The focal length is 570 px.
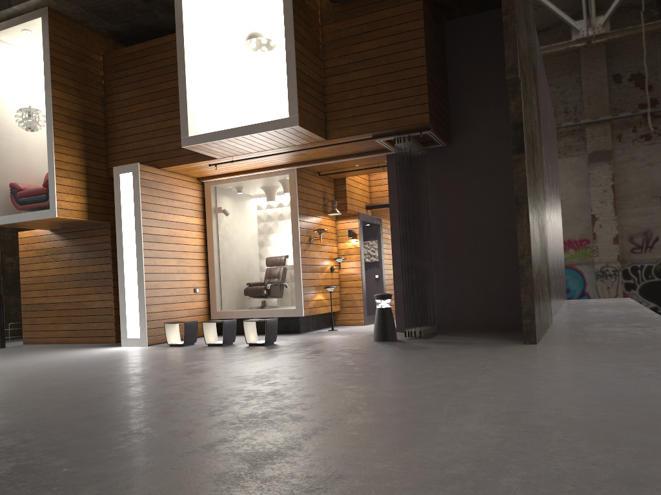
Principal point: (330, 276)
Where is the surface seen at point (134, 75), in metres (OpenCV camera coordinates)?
(-3.51, -3.61, 10.24)

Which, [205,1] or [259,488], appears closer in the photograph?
[259,488]

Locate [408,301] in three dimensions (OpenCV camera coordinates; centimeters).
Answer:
(116, 39, 849)

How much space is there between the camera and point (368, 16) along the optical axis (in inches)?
331

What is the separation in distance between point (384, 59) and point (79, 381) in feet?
19.5

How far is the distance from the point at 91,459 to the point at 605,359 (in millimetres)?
4585

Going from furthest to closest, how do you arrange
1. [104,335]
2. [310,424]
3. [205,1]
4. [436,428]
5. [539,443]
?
[104,335], [205,1], [310,424], [436,428], [539,443]

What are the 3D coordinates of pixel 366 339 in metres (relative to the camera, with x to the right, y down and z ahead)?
(0.55, 0.97, 8.72)

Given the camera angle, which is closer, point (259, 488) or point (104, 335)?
point (259, 488)

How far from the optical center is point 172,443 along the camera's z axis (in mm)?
3191

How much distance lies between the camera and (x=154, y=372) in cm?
624

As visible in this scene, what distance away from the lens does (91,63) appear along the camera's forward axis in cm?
1031

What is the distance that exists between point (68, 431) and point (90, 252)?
7.75 meters

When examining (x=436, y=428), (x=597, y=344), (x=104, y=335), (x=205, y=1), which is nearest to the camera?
(x=436, y=428)

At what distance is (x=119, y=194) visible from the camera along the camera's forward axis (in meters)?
9.76

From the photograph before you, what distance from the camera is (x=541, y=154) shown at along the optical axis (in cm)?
974

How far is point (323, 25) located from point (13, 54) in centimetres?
600

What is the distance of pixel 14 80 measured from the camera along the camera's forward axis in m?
10.5

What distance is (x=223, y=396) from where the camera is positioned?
15.0 feet

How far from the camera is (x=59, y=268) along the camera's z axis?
11.1 meters

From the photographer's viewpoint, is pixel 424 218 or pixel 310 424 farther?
pixel 424 218

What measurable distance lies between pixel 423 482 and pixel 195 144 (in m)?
7.22

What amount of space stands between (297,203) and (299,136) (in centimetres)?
209
